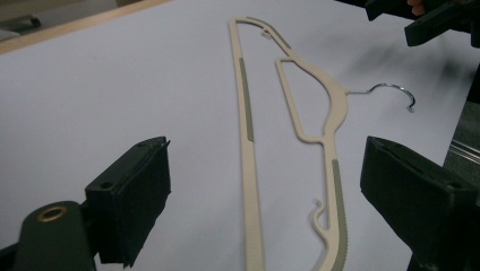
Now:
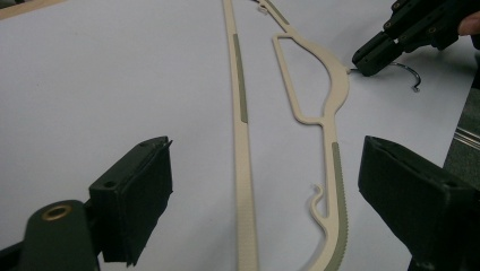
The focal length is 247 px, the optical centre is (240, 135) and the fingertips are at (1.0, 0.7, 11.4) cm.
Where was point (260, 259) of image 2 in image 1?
[267, 268]
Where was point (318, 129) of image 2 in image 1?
[319, 147]
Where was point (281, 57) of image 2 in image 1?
[284, 79]
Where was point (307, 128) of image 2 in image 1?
[308, 146]
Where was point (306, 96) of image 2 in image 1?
[307, 116]
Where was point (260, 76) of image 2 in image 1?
[265, 97]
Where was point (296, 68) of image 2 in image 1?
[298, 89]
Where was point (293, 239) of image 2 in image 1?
[297, 250]
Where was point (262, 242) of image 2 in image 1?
[267, 252]
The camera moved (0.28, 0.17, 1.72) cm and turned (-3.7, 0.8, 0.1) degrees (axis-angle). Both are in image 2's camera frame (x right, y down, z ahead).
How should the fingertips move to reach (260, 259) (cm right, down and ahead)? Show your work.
In image 1: (267, 268)
Lens distortion: small
With the camera's turn undone = (267, 268) rotated by (3.7, -0.8, -0.1) degrees = (263, 248)
Disparity in y = 248 - 259 = -11 px
Pixels from centre = 248 - 135 = 113 px
Depth = (focal length * move down - pixels from centre * move ahead) / disparity = (247 * 0.17 - 113 * 1.72) / (-11) = (41.99 - 194.36) / (-11) = -152.37 / (-11) = 13.9 cm
Right of the camera = (x - centre x) * depth / focal length = (260 - 240) * 13.9 / 247 = 1.1 cm
Down from the camera = (y - centre y) * depth / focal length = (259 - 135) * 13.9 / 247 = 7.0 cm
Offset = (right, down, depth) - fingertips = (1.1, 7.0, 13.9) - (1.0, 0.7, 11.4) = (0.1, 6.3, 2.5) cm
Between the fingers? no
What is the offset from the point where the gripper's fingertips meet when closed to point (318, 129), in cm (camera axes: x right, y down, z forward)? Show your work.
In image 1: (319, 147)
Lens distortion: small
With the camera's turn undone = (319, 147) rotated by (3.7, -0.8, -0.1) degrees = (315, 131)
Disparity in x = 315 - 318 = -3 px, too small to triangulate
Depth ≈ 21.4 cm
Right of the camera = (x - centre x) * depth / focal length = (318 - 240) * 21.4 / 247 = 6.8 cm
Down from the camera = (y - centre y) * depth / focal length = (129 - 135) * 21.4 / 247 = -0.5 cm
Offset = (right, down, depth) - fingertips = (6.8, -0.5, 21.4) - (1.0, 0.7, 11.4) = (5.8, -1.2, 10.0) cm
Between the fingers? no
